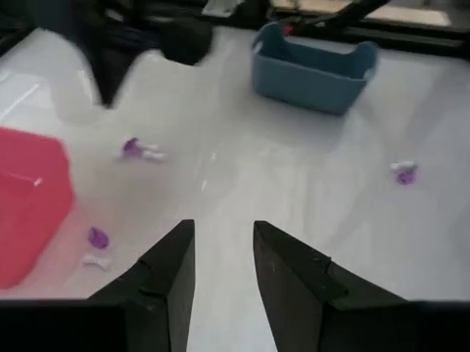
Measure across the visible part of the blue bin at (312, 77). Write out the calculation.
True size ~ 13.5 cm
Edges: (253, 58), (367, 81)
Size in pixels = sqrt((367 - 253)**2 + (81 - 58)**2) = 116 px
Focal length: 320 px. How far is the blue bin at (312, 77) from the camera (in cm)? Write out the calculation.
Distance = focal length * true size / size in pixels = 320 * 13.5 / 116 = 37.2 cm
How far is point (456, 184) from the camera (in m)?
0.34
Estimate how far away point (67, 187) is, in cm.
29.6
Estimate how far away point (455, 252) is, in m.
0.29
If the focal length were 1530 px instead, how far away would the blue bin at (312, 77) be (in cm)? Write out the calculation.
Distance = focal length * true size / size in pixels = 1530 * 13.5 / 116 = 178.1 cm
